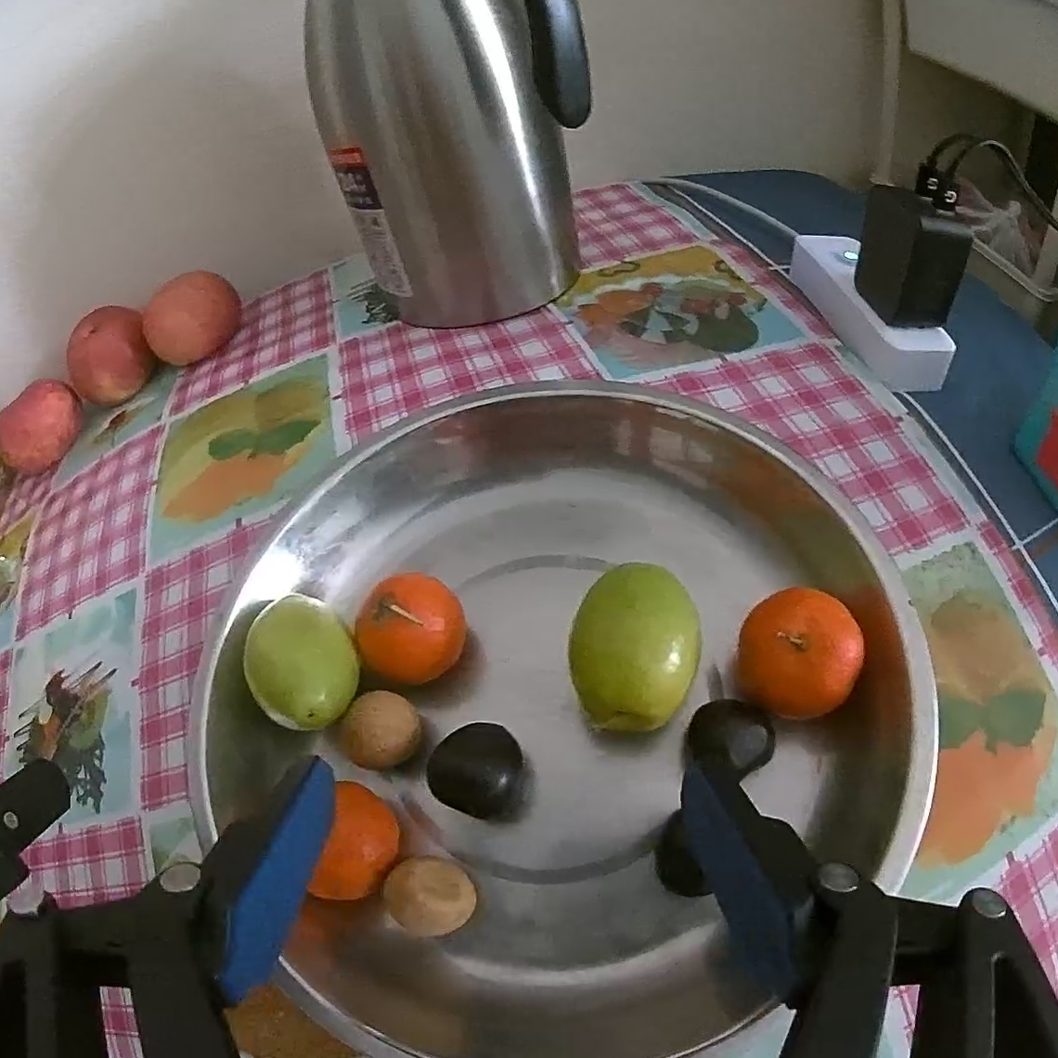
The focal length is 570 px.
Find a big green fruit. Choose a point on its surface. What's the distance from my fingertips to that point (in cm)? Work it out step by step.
Where the fingertips would meet: at (509, 771), depth ≈ 12.9 cm
Big green fruit: at (638, 636), depth ≈ 15.1 cm
Forward = object depth - fingertip depth = 15.1 - 12.9 = 2.2 cm
Right of the fingertips ≈ 3.5 cm
Down from the fingertips ≈ -3.1 cm
Total distance = sqrt(forward^2 + right^2 + down^2) = sqrt(2.2^2 + 3.5^2 + (-3.1)^2) = 5.2 cm
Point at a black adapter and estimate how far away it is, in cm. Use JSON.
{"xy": [916, 247], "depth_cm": 15.8}
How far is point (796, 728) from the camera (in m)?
0.161
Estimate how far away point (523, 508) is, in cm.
21.9
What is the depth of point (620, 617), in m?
0.154
